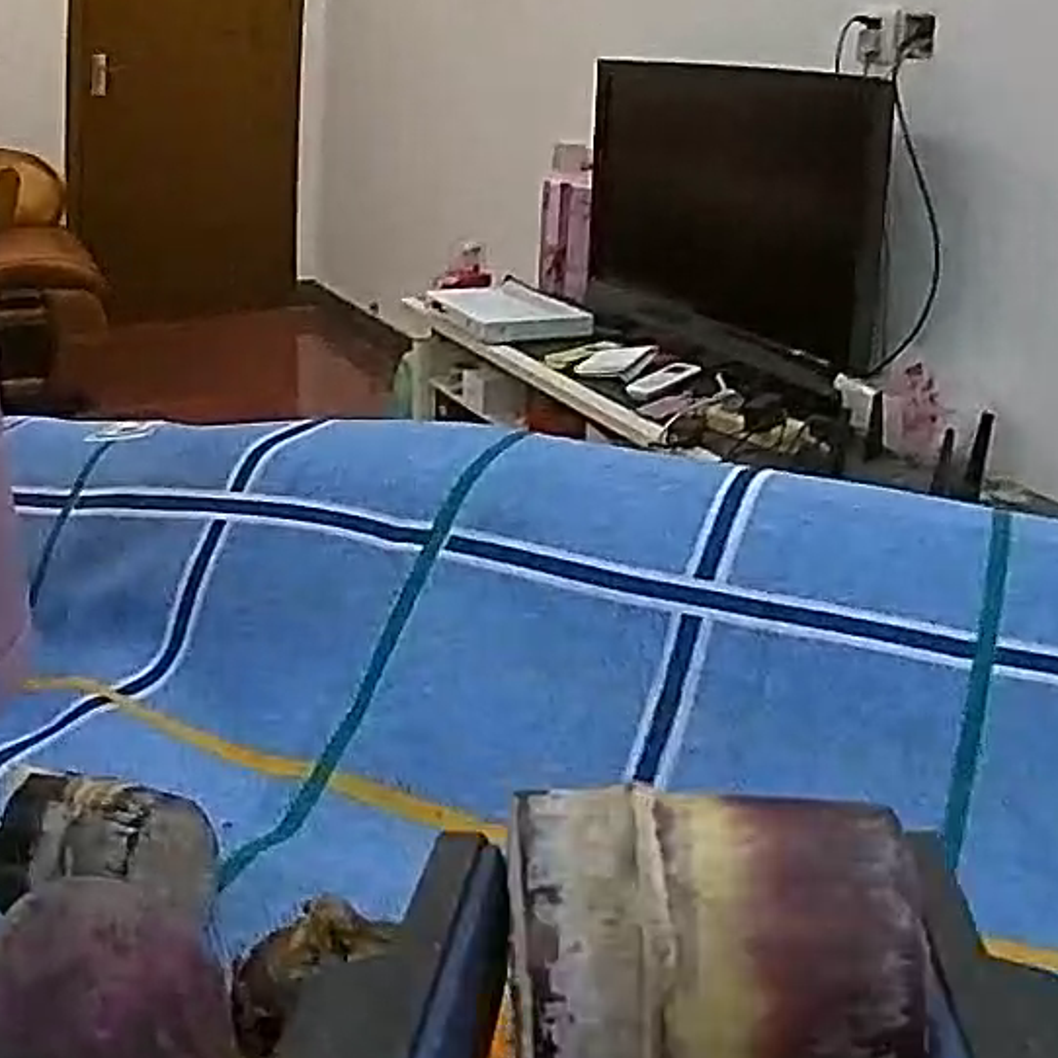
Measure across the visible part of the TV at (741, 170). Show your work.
True size ≈ 49.1 cm
Opposite edges: (730, 364), (748, 64)
Size in pixels = √((748 - 730)² + (364 - 64)²) = 301 px
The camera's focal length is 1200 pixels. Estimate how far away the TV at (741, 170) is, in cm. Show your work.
Distance from the camera = focal length · true size / size in pixels = 1200 · 49.1 / 301 = 195.7 cm
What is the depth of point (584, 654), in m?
0.317
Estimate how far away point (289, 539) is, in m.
0.349
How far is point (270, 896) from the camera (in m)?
0.253
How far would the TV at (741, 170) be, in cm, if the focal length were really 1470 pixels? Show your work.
Distance from the camera = focal length · true size / size in pixels = 1470 · 49.1 / 301 = 239.8 cm
